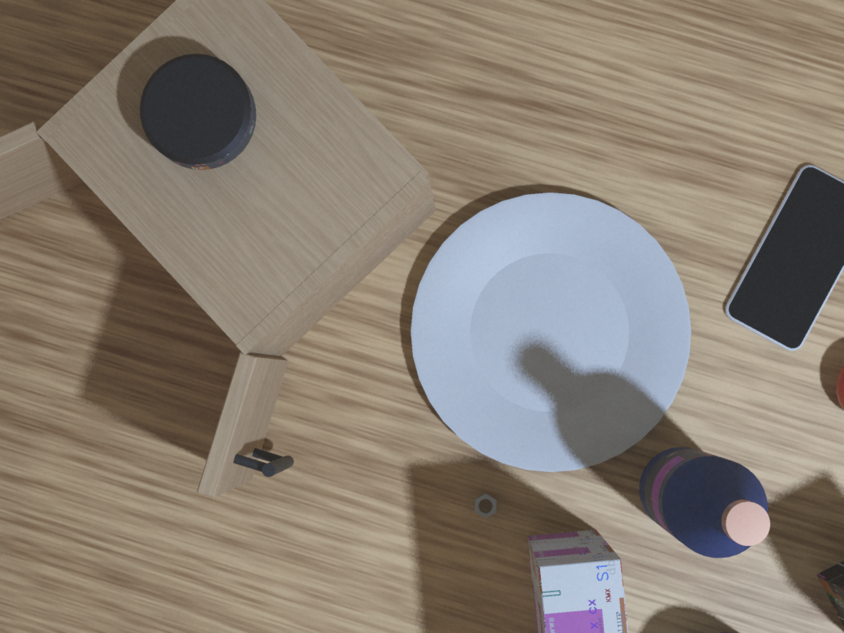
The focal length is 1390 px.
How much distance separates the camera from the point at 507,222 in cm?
125.5

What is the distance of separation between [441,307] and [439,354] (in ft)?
0.137

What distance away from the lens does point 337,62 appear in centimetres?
128.3

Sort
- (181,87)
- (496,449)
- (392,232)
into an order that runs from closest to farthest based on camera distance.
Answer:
(181,87) → (392,232) → (496,449)

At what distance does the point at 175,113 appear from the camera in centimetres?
105.5

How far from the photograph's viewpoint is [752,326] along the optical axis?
1.251 m

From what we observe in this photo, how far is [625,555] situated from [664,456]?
10.5 centimetres

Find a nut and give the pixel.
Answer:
[488,513]

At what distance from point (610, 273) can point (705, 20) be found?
0.816 feet

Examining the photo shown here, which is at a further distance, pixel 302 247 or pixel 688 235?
pixel 688 235

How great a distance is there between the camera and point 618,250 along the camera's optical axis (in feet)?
4.114

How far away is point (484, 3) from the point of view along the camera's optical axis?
4.201 ft

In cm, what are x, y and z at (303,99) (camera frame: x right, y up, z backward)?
(-9.2, 16.9, -108.7)

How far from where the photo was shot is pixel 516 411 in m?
1.257

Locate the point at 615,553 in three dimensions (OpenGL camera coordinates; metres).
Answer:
(0.150, -0.184, -1.081)

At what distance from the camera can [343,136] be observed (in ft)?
3.560

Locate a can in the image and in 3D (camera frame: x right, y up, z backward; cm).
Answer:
(197, 112), at (-16.9, 15.5, -105.4)

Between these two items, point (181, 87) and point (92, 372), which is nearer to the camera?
point (181, 87)

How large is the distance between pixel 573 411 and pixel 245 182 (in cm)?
37.4
